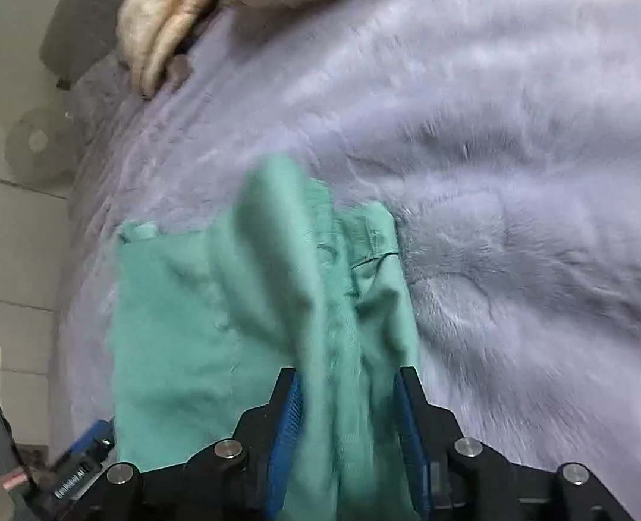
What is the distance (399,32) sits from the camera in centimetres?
19.0

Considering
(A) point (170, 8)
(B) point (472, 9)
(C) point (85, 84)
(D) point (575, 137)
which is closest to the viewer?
(D) point (575, 137)

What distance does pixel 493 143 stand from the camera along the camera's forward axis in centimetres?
13.5

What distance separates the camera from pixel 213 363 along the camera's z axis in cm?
18.0

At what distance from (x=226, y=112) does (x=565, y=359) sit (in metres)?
0.330

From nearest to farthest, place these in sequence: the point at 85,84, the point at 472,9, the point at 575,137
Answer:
the point at 575,137 → the point at 472,9 → the point at 85,84

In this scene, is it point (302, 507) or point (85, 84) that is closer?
point (302, 507)

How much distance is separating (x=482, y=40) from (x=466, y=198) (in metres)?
0.088

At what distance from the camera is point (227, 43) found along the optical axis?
0.412 metres

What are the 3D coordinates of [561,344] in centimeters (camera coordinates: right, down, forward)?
(8.0, 2.7, 10.2)

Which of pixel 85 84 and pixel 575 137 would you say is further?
pixel 85 84

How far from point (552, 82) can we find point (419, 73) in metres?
0.072

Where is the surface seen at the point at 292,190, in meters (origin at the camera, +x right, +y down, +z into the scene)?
(-0.013, -0.032, 0.162)

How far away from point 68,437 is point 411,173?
0.860 metres

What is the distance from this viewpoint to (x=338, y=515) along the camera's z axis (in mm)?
113

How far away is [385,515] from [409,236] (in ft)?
0.375

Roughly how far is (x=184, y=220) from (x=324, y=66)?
0.181 metres

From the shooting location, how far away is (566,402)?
0.095 metres

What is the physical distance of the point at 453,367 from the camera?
127 mm

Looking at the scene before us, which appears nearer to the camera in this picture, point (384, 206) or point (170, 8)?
point (384, 206)

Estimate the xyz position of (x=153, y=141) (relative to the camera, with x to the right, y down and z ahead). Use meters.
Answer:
(-0.253, -0.181, 0.492)

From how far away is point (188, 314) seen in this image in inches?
7.75

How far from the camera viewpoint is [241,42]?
1.241ft
